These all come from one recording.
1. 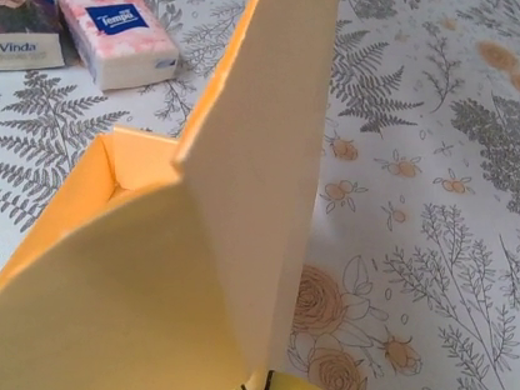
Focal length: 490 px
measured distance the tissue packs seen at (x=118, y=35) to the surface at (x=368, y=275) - 208 millimeters
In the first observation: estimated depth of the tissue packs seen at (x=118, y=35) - 303 millimeters
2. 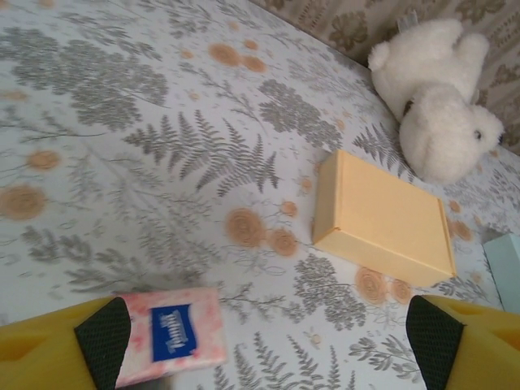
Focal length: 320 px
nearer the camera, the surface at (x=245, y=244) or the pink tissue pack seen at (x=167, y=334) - The pink tissue pack seen at (x=167, y=334)
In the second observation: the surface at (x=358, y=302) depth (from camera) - 312 millimeters
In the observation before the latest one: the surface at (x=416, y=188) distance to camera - 322 millimeters
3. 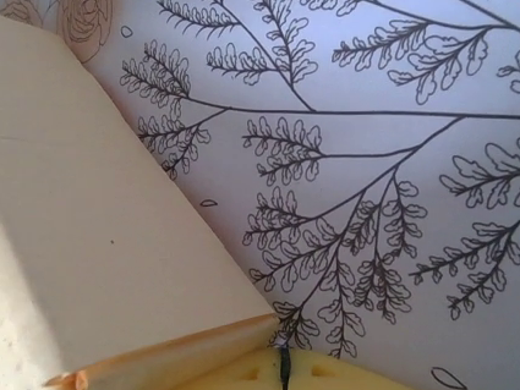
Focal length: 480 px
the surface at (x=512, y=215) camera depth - 70 millimeters
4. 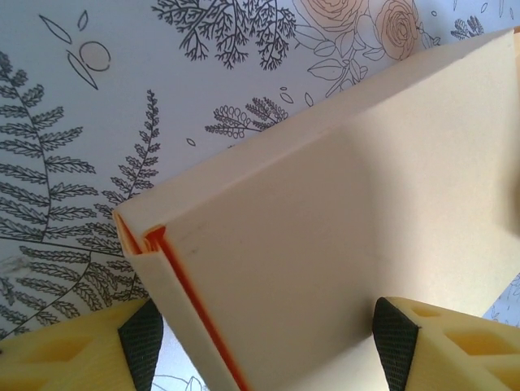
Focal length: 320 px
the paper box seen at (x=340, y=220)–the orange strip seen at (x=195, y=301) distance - 41 millimeters
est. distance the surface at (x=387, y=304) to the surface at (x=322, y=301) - 18 millimeters
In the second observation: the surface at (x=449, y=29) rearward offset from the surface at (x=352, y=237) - 138 millimeters
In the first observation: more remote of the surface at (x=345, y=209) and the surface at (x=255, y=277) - The surface at (x=345, y=209)
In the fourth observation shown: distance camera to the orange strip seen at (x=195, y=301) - 67 millimeters
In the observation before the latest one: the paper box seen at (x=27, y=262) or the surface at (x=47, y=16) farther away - The surface at (x=47, y=16)
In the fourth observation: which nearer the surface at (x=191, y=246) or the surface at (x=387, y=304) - The surface at (x=191, y=246)
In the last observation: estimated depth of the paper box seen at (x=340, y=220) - 82 millimeters
